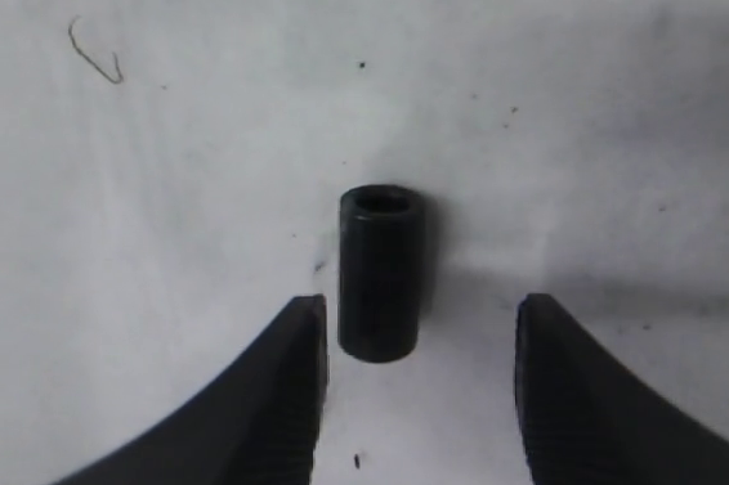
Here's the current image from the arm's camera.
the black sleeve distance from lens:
127 millimeters
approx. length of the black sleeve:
37 millimeters
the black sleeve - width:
18 millimeters
